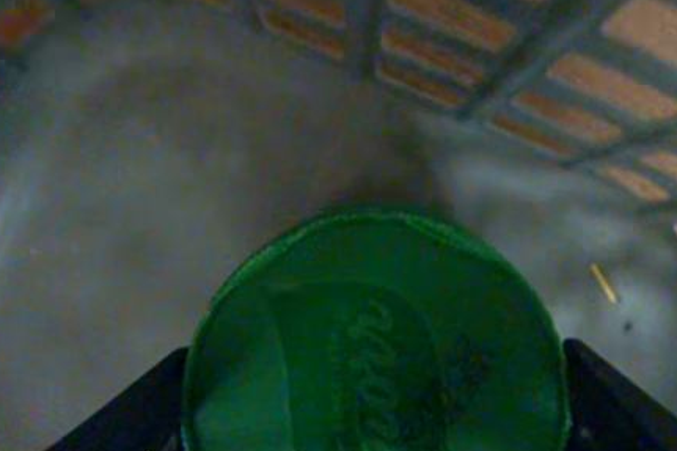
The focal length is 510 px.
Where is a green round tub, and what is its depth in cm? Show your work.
Position in the image: (374, 326)
Endpoints: (193, 341), (559, 341)
Size in pixels = 559 − 193 = 366 px
True size ≈ 5.9 cm
Distance = focal length × true size ÷ size in pixels = 510 × 5.9 ÷ 366 = 8.2 cm
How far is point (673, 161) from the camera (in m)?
0.122
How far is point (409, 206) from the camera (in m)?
0.170
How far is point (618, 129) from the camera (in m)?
0.120
